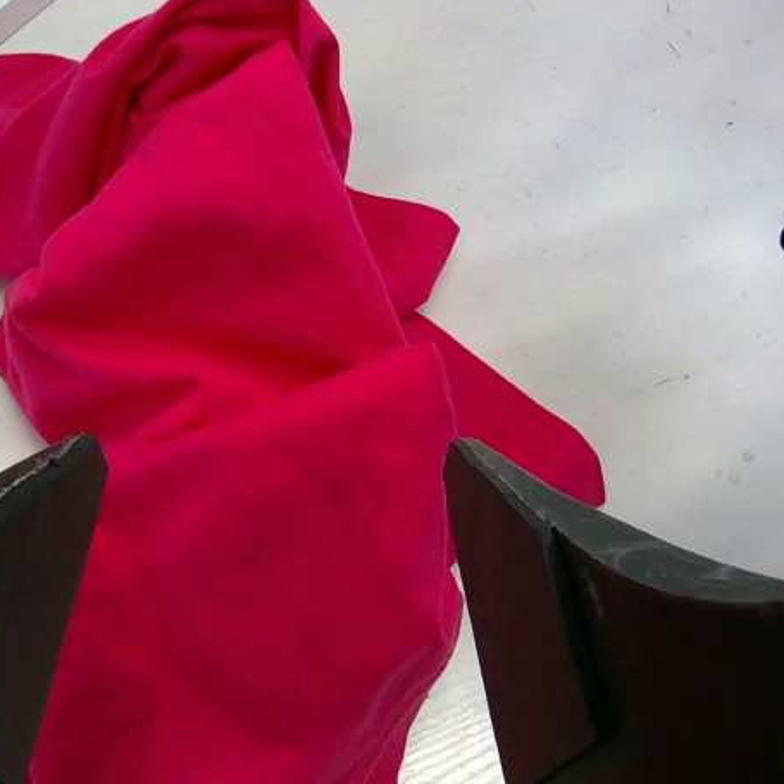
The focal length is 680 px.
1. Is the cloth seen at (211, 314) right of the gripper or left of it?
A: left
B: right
A
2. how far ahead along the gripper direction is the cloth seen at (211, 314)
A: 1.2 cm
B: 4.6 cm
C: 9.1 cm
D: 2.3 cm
C
